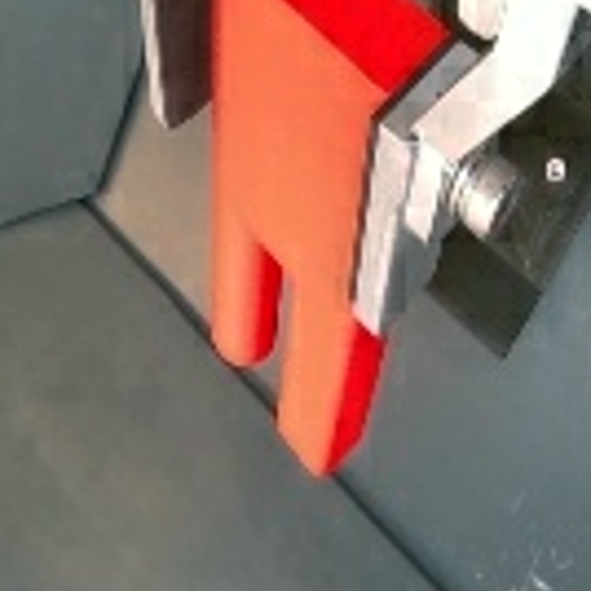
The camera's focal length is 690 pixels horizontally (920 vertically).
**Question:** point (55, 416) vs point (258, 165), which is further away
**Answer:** Point (55, 416)

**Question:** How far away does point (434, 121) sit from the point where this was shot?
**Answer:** 0.099 metres

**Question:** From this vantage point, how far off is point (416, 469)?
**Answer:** 0.434 metres

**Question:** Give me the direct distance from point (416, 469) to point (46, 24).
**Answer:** 0.334 metres

